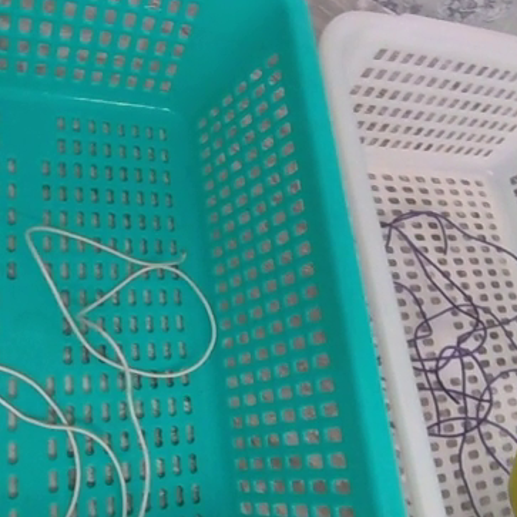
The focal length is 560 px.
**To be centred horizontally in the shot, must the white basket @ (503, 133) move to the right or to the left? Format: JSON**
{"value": "left"}

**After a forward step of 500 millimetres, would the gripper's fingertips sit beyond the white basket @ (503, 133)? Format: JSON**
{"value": true}

